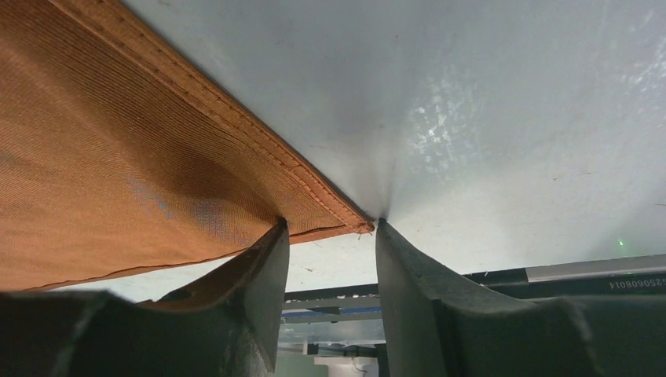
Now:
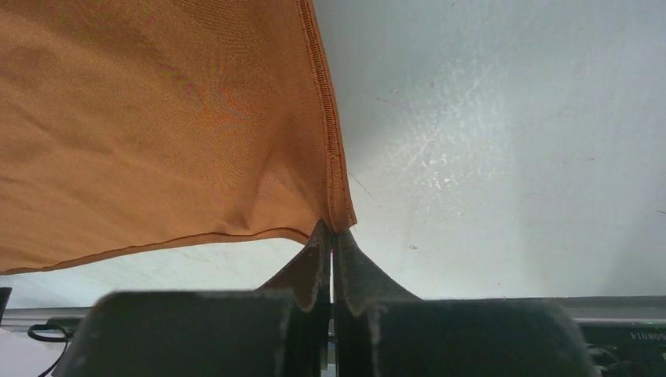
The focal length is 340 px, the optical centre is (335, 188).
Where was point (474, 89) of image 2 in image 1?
[440, 127]
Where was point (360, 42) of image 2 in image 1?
[268, 93]
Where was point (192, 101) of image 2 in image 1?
[66, 174]
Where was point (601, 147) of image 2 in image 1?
[602, 162]
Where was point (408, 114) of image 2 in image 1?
[355, 156]
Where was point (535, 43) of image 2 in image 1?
[523, 71]
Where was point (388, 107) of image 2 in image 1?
[328, 153]
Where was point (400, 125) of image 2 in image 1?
[348, 167]
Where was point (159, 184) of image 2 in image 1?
[77, 240]
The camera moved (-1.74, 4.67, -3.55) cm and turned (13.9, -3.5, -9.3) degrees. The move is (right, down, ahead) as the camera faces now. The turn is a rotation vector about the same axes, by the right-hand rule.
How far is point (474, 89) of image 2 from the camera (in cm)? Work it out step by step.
Same point in image 1: (440, 127)
Lens distortion: small
Without the rotation = (440, 127) rotated by (-13.9, 3.5, 9.3) degrees = (464, 229)
Shift in y = 229 - 89 = 140 px
Pixels from centre = 229 - 188 = 41 px
Depth = (focal length × move down - pixels from centre × move ahead) / shift = (340 × 4.67 - 41 × (-3.55)) / 140 = (1587.8 - (-145.55)) / 140 = 1733.35 / 140 = 12.4 cm
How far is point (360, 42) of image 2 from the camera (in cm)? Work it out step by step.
Same point in image 1: (268, 93)
Lens distortion: small
Without the rotation = (268, 93) rotated by (-13.9, 3.5, 9.3) degrees = (300, 171)
Shift in y = 171 - 42 = 129 px
Pixels from centre = 171 - 188 = -17 px
Depth = (focal length × move down - pixels from centre × move ahead) / shift = (340 × 4.67 - (-17) × (-3.55)) / 129 = (1587.8 - 60.35) / 129 = 1527.45 / 129 = 11.8 cm
